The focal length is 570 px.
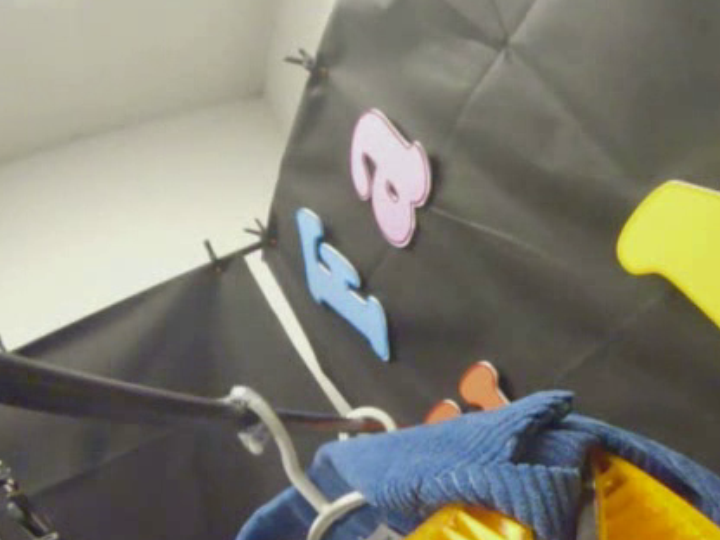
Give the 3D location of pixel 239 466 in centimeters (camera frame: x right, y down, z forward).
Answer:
(-32.9, 53.3, 127.6)

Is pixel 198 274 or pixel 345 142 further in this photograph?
pixel 198 274

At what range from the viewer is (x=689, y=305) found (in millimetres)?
484

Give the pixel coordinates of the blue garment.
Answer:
[485, 459]

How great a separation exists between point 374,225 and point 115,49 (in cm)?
177.9

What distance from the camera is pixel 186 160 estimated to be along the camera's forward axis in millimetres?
2417

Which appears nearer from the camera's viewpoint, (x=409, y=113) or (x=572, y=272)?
(x=572, y=272)

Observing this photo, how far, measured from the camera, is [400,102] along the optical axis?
2.736 ft

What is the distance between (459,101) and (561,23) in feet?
0.68

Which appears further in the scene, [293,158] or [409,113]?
[293,158]

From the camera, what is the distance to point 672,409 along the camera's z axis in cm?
53.4

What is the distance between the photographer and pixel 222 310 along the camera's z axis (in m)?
1.28

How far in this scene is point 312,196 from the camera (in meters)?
1.13

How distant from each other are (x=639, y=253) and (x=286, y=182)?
0.86 m

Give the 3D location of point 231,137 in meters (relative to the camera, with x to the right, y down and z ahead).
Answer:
(-0.633, -0.663, 2.490)

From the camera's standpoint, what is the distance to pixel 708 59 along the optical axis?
1.309ft

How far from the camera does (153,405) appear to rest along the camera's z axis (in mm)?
226

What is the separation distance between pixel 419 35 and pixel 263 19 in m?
1.75
